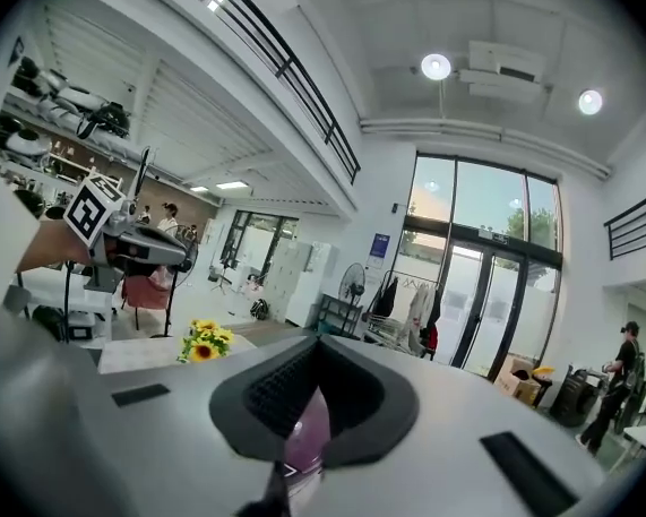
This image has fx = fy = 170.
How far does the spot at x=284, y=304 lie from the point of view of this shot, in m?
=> About 3.487 m.
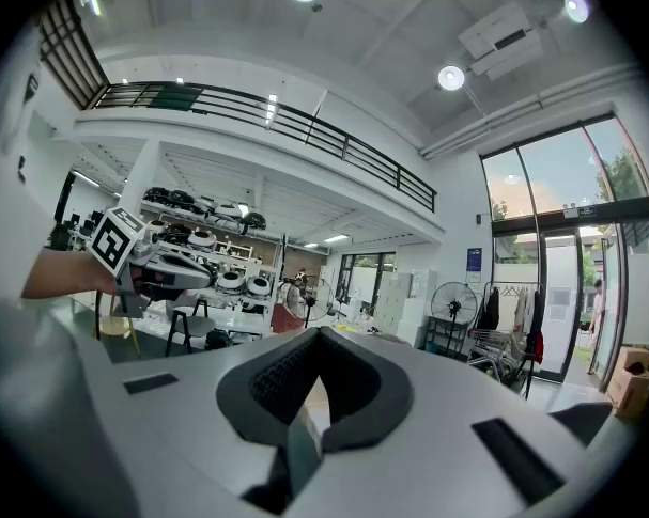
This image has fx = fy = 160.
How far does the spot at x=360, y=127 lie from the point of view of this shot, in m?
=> About 2.836 m.
